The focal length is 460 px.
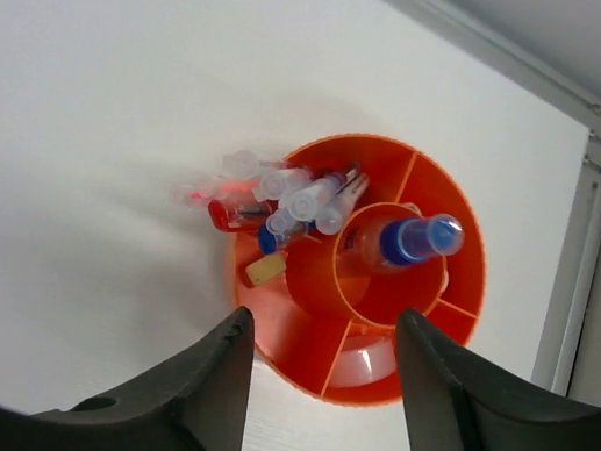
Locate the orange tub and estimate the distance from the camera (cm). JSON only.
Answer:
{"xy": [292, 342], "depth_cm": 29.4}

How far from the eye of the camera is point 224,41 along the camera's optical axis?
1.117ft

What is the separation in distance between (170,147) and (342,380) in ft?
0.629

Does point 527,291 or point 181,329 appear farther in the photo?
point 527,291

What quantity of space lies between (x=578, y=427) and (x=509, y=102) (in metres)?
0.418

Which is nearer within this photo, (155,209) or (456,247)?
(456,247)

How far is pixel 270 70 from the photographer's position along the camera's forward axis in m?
0.347

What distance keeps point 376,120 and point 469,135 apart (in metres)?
0.087

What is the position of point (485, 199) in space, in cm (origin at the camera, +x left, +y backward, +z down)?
(-15.9, -38.4, -2.3)

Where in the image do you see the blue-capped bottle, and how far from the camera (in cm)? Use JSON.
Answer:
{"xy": [406, 243], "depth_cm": 20.3}

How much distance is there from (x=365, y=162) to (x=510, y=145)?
193 millimetres

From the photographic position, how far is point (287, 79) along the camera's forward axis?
1.147ft

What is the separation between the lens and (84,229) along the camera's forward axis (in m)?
0.299

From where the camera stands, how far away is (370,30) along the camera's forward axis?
37.5cm

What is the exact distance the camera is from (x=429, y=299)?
0.747 ft

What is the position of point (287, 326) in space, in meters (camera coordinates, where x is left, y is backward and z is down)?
(0.008, -0.296, 0.066)

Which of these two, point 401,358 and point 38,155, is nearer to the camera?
point 401,358

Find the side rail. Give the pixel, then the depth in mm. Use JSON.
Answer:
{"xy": [587, 198], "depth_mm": 436}

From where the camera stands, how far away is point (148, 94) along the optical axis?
321 mm

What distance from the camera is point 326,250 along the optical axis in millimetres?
225
